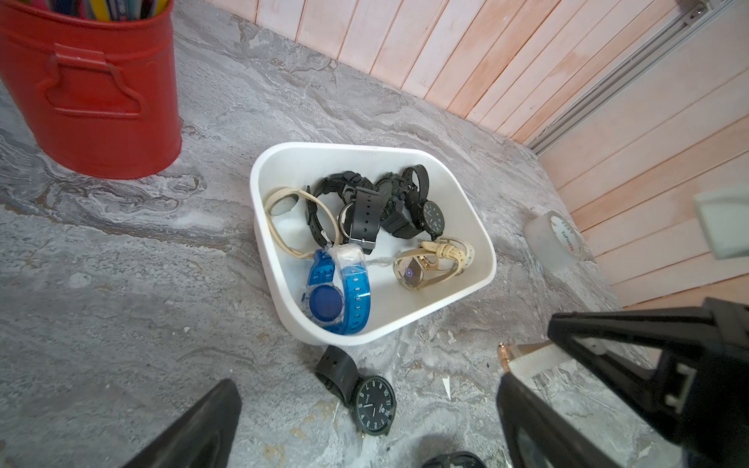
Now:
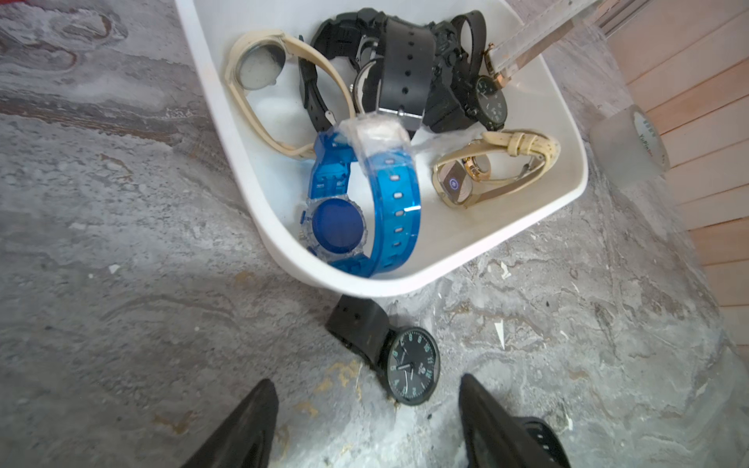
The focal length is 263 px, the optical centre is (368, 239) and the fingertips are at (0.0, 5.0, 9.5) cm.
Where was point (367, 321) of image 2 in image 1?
[341, 365]
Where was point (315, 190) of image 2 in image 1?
[312, 280]
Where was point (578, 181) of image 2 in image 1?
[488, 274]
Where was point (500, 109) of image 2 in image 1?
[439, 222]
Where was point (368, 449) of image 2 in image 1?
out of view
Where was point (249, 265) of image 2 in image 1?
[266, 329]
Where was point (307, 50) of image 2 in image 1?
[312, 198]
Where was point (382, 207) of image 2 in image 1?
[349, 295]
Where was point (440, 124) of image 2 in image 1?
[398, 232]
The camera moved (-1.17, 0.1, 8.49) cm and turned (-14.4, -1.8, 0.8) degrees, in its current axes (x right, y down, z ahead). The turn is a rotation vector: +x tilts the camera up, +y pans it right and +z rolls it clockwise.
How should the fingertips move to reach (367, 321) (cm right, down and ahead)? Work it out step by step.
Match in image 1: (341, 365)
Lens distortion: small, but non-square pixels can throw off triangulation
Estimated depth ≈ 11.9 cm
Right of the camera ≈ 0.0 cm
Down from the camera ≈ 3.5 cm
From the fingertips = (right, down, depth) - fingertips = (0.0, 3.5, 11.9) - (0.0, 5.0, 9.5) = (0.0, -1.5, 2.4) cm
Would the fingertips close on that exact spot? no
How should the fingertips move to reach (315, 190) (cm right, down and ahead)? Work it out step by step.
Match in image 1: (312, 280)
Lens distortion: small, but non-square pixels can throw off triangulation
Estimated depth ≈ 13.8 cm
Right of the camera ≈ -2.8 cm
Down from the camera ≈ -2.4 cm
From the fingertips = (right, down, depth) - fingertips = (-2.8, -2.4, 13.8) - (0.0, 5.0, 9.5) = (-2.8, -7.4, 4.3) cm
Would the fingertips close on that exact spot? no
